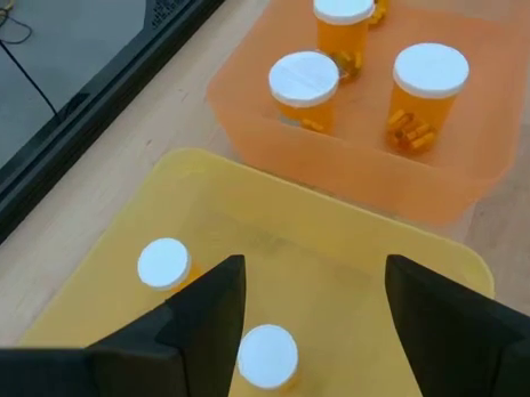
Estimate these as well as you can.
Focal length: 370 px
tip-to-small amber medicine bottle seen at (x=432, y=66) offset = 0.082 meters right, 0.060 meters up, 0.150 meters forward.
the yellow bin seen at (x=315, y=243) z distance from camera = 0.247 meters.
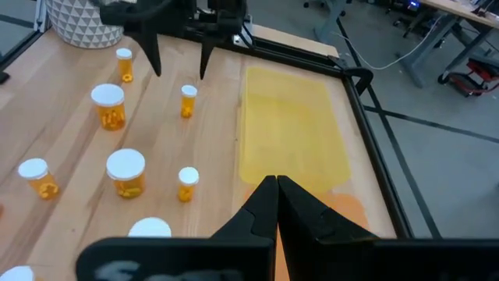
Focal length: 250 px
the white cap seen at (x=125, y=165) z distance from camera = 0.320 meters.
